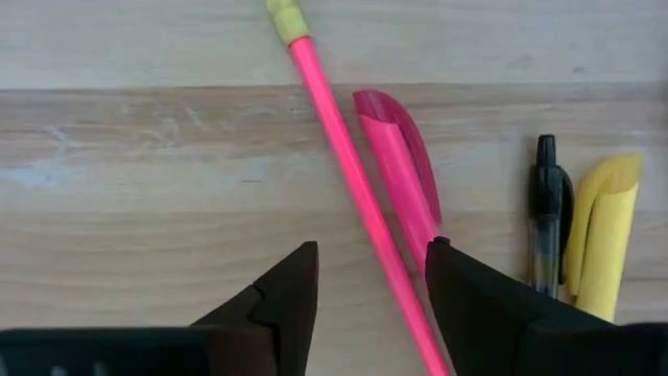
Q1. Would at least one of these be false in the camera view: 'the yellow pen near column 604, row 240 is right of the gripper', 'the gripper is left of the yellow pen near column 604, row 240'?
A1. no

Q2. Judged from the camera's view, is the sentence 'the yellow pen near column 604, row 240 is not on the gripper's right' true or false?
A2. false

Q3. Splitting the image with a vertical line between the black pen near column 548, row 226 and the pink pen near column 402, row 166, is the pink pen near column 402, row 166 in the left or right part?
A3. left

